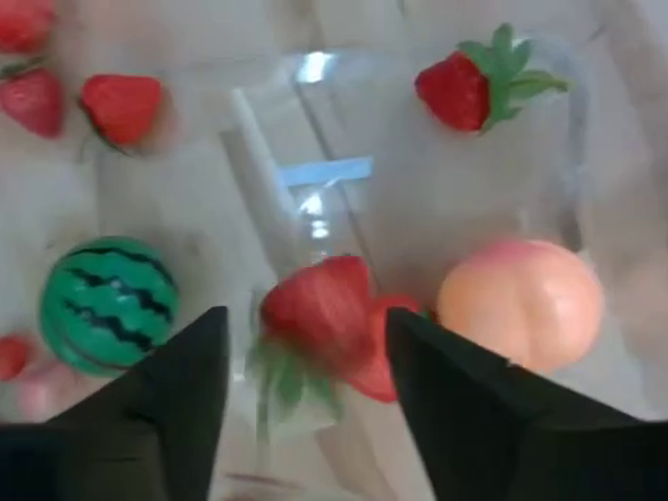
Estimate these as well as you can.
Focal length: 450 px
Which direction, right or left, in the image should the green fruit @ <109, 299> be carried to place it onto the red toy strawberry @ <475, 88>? right
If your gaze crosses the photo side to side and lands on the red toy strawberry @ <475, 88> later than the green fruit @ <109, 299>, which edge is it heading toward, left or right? right
